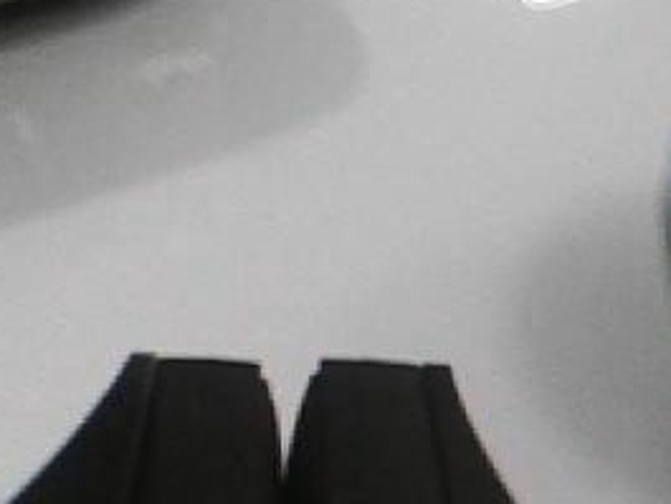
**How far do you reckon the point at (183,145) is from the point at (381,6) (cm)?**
11.9

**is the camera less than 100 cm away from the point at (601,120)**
Yes.

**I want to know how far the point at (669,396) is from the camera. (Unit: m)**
0.403

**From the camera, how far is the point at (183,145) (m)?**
0.483

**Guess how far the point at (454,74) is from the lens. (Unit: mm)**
509

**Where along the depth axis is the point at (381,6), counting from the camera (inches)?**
21.3

